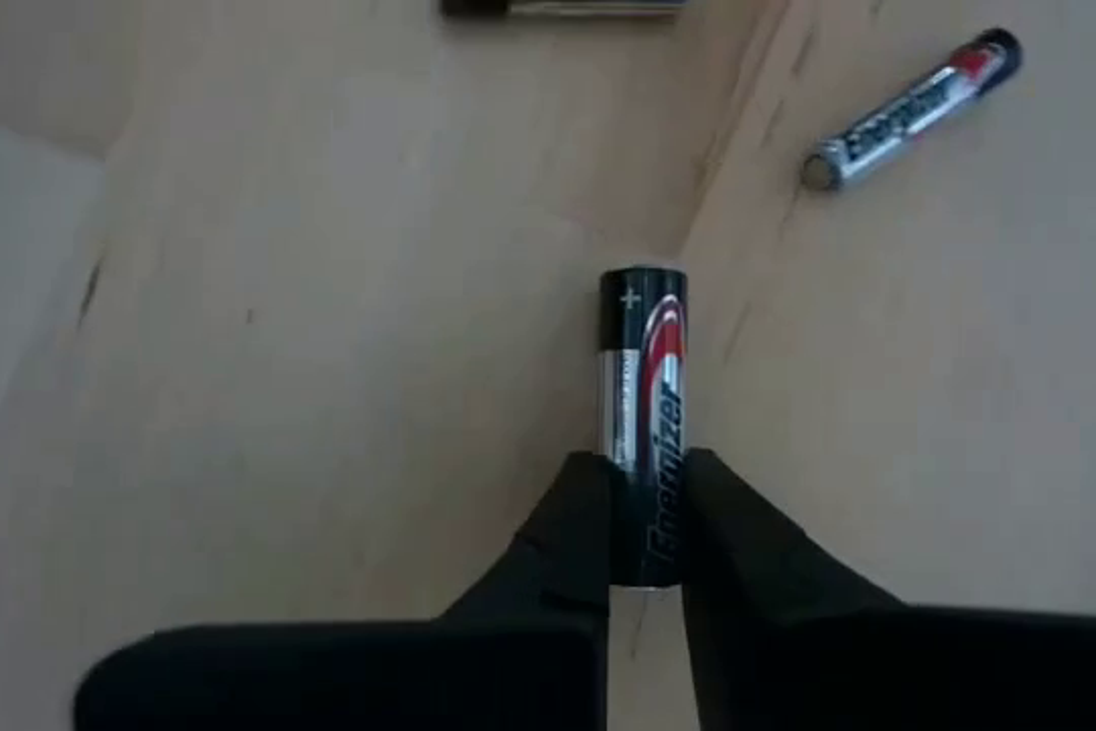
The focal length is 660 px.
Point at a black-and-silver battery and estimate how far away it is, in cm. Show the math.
Location: (644, 291)
Edges: (643, 267), (643, 587)
Size in pixels = 587 − 267 = 320 px
Real size ≈ 4.5 cm
Distance = focal length × real size ÷ size in pixels = 660 × 4.5 ÷ 320 = 9.3 cm
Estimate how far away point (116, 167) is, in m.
0.096
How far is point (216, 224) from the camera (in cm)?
9.8
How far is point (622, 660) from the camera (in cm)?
10.3
